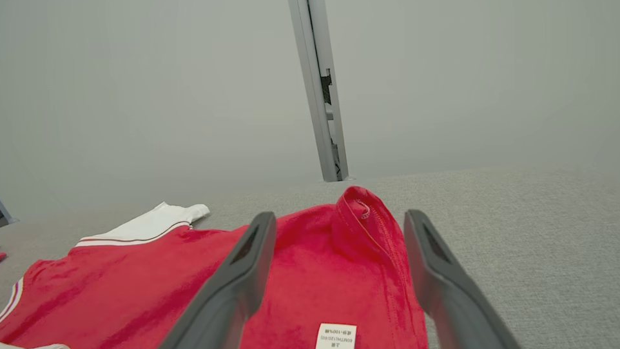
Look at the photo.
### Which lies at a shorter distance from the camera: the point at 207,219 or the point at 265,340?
point at 265,340

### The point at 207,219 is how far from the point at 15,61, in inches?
28.7

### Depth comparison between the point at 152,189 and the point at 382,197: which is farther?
point at 152,189

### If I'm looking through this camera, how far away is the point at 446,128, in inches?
27.9

